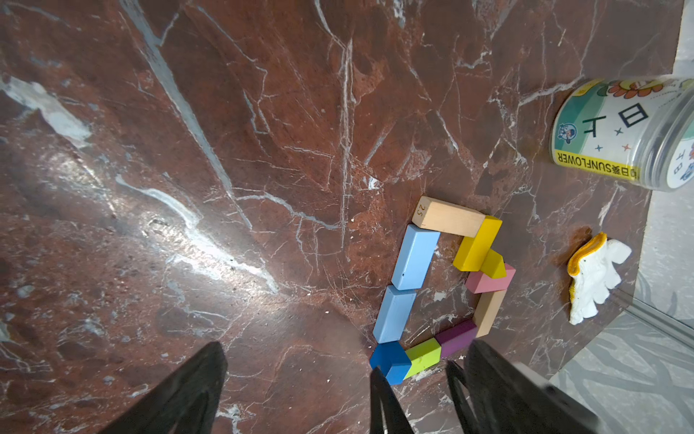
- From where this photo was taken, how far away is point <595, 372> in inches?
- approx. 24.5 inches
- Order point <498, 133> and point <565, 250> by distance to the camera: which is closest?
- point <498, 133>
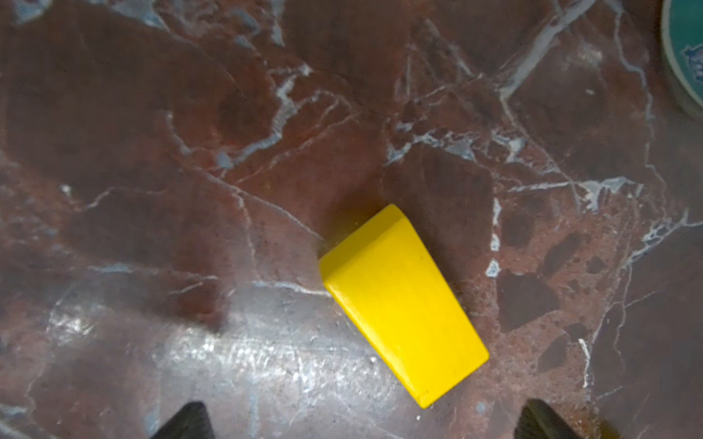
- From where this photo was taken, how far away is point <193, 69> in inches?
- approx. 3.6 inches
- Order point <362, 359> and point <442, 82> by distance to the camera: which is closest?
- point <442, 82>
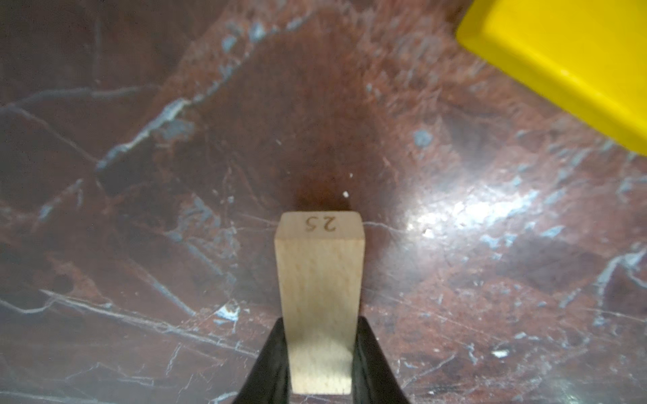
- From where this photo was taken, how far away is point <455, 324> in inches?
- approx. 3.7 inches
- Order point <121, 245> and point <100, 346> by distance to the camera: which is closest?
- point <121, 245>
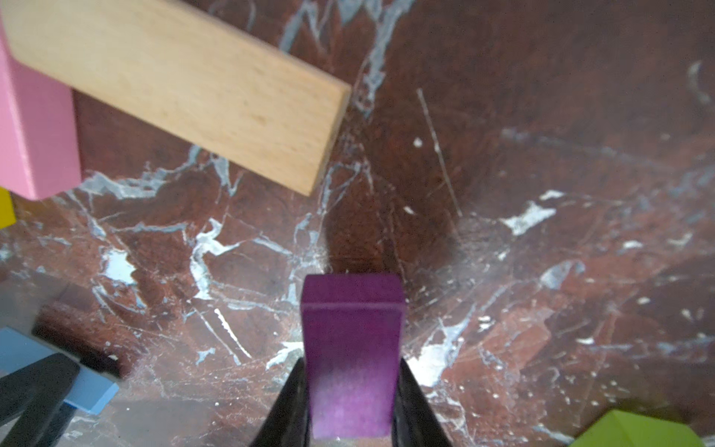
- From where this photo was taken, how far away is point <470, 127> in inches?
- approx. 2.5 inches
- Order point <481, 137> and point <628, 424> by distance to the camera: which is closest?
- point <481, 137>
